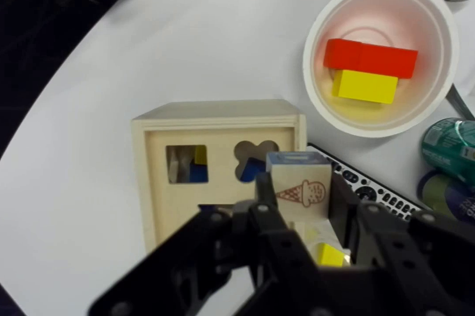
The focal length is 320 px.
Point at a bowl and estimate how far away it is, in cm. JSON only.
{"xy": [411, 24], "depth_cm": 35.2}
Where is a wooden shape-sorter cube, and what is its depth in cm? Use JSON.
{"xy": [213, 124], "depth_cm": 26.0}
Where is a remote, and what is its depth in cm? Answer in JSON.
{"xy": [370, 190], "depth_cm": 41.1}
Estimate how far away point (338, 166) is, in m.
0.403
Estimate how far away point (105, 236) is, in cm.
43.8
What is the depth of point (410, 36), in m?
0.361
